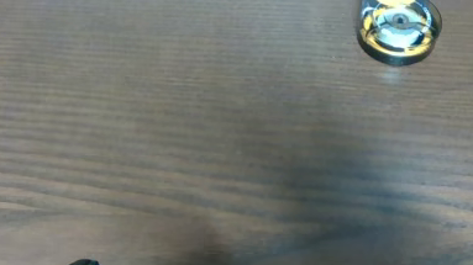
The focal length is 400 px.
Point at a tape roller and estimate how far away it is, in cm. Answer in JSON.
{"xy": [399, 27], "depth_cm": 22.7}
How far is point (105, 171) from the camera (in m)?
0.20
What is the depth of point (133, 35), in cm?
24.5
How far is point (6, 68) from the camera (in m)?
0.23
